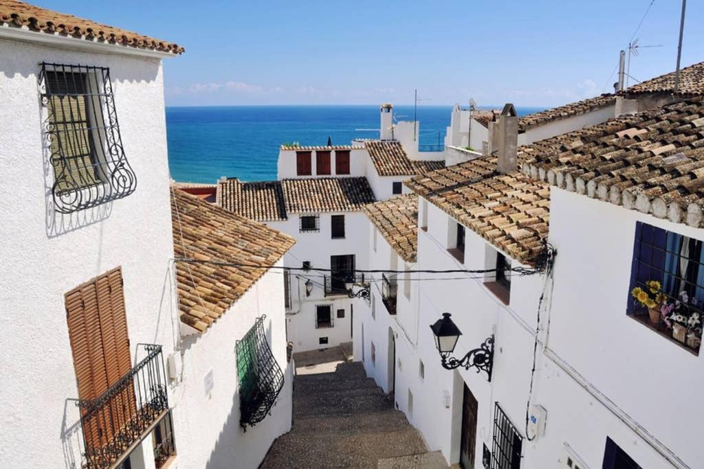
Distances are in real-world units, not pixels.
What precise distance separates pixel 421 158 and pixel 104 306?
27.8m

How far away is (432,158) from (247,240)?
21977mm

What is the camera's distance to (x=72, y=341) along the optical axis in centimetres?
593

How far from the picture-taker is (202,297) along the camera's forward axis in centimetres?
954

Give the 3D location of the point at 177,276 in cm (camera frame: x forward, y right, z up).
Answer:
(934, -295, -71)

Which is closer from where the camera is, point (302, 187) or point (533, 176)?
point (533, 176)

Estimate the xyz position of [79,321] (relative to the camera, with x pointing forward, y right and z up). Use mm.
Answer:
(6027, -2968, -943)

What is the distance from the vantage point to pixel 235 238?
12.4m

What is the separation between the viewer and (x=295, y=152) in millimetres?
30734

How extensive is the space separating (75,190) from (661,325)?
591 cm

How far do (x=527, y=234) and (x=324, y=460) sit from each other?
7901 millimetres

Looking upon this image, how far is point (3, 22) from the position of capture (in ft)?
14.9

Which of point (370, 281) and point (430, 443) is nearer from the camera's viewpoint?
point (430, 443)

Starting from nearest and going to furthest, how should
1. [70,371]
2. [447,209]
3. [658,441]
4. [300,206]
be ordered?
[658,441], [70,371], [447,209], [300,206]

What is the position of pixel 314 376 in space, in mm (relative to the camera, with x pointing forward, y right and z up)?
(23375, -1582, -6010)

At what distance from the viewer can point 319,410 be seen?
1767 cm

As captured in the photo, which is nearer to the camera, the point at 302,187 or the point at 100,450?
the point at 100,450

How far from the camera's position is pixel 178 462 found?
28.7 feet

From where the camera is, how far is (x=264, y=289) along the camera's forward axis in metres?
13.4

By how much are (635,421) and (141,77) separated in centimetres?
683

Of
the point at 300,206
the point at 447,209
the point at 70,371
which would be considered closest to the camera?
the point at 70,371

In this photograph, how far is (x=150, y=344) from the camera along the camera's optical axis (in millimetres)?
7480

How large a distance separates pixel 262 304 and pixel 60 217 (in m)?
7.85
